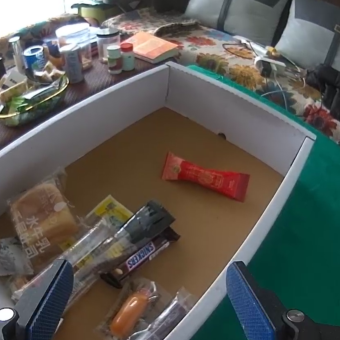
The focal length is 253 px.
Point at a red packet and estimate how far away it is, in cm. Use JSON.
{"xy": [205, 175], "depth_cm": 37.1}
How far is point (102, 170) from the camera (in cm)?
40.2
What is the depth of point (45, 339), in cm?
7.8
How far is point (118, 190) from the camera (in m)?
0.379
